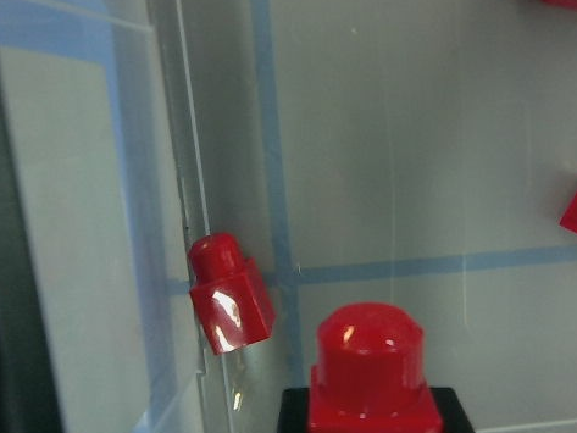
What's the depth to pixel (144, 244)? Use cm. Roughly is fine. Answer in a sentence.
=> Looking through the camera, pixel (144, 244) is about 30 cm away.
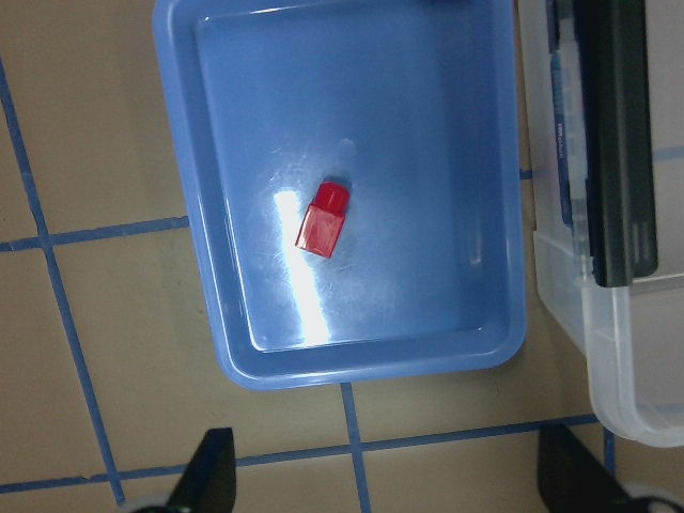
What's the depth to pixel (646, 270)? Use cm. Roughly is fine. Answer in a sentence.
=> Looking through the camera, pixel (646, 270) is about 25 cm away.
